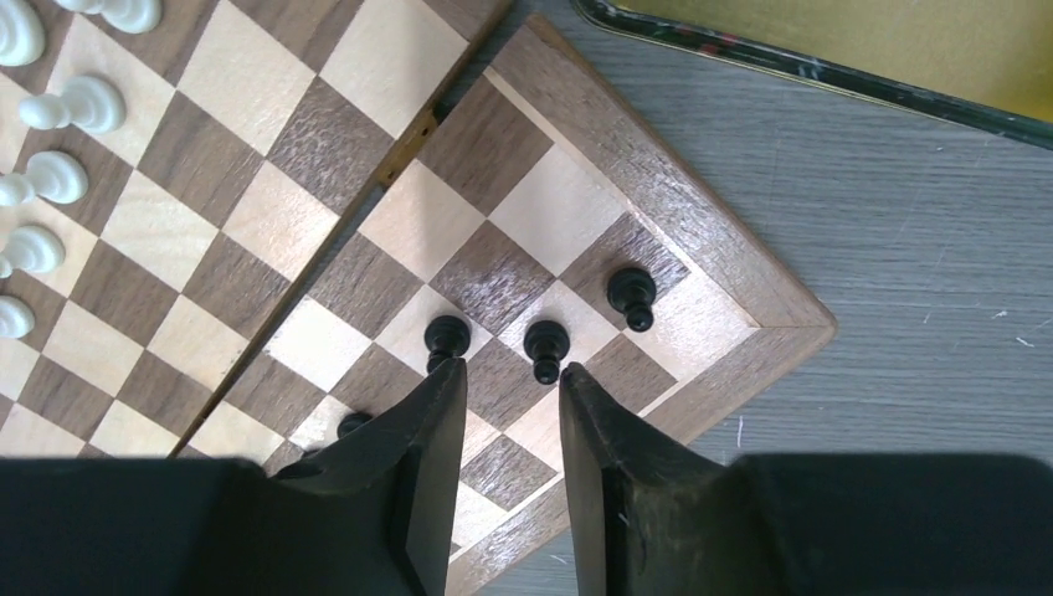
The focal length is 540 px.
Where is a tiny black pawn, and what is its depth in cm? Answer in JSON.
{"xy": [630, 286], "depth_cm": 16.7}
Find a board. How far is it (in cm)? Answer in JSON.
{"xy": [280, 92], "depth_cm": 15.1}
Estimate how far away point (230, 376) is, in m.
0.202
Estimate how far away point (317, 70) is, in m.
0.148
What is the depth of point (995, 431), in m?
0.224
